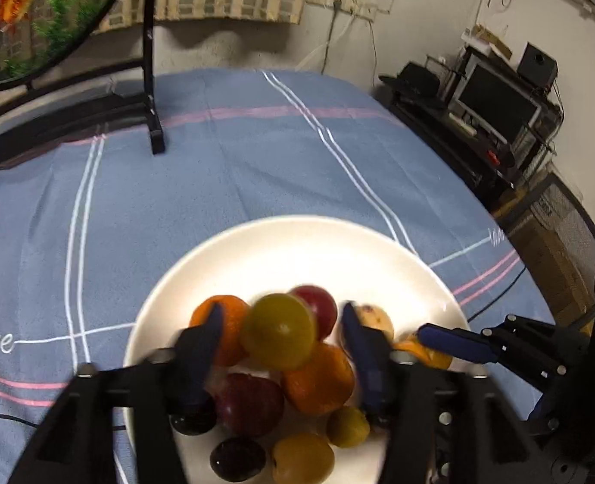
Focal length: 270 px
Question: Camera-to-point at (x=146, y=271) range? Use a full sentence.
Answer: As far as I can tell, the point at (x=146, y=271) is 7.3 inches from the camera.

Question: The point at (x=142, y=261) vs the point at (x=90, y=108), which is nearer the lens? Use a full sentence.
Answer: Between the point at (x=142, y=261) and the point at (x=90, y=108), the lens is nearest to the point at (x=142, y=261).

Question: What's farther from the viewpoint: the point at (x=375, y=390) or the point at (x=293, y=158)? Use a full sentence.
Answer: Checking the point at (x=375, y=390) against the point at (x=293, y=158), the farther from the camera turns out to be the point at (x=293, y=158).

